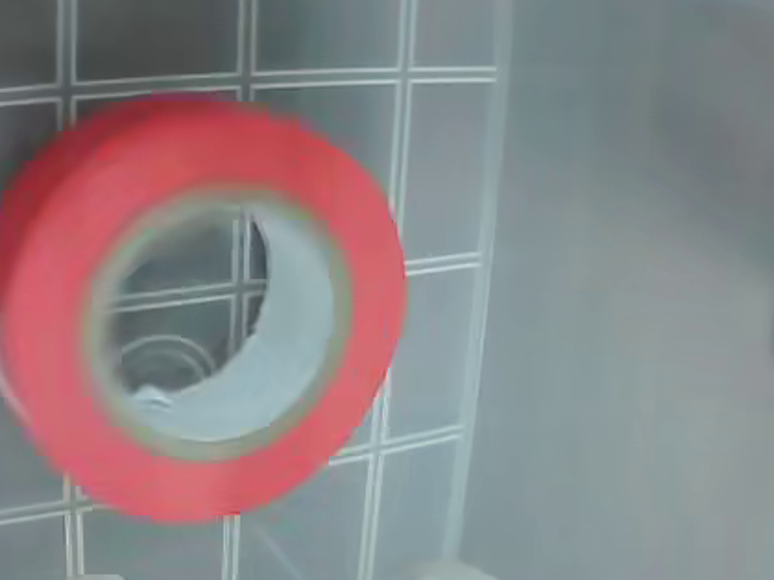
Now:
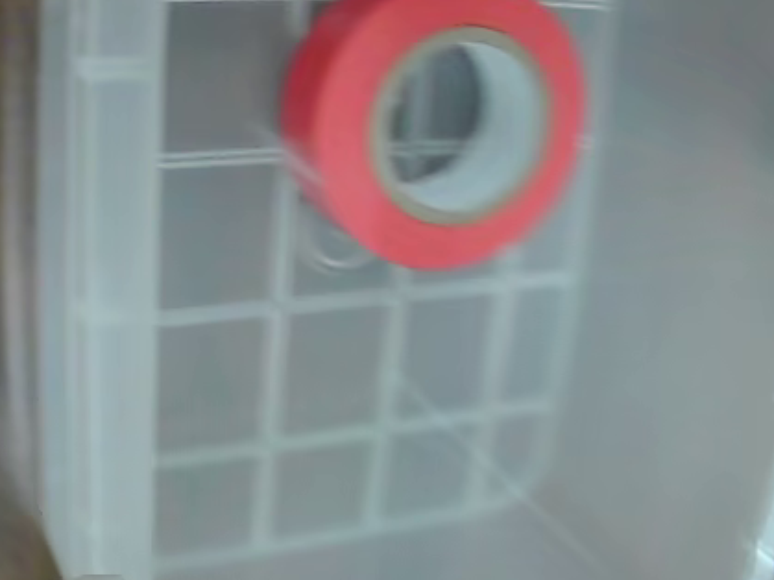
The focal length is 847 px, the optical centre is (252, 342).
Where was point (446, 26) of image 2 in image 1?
moved
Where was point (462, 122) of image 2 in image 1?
moved
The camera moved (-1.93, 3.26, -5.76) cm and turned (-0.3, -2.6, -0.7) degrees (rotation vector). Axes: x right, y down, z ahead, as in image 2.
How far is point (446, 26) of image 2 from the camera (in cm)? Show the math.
Match in image 1: it moved, so can't triangulate
Estimated depth ≈ 16.8 cm
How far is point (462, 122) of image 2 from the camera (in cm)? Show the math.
Match in image 1: it moved, so can't triangulate
Estimated depth ≈ 19.9 cm
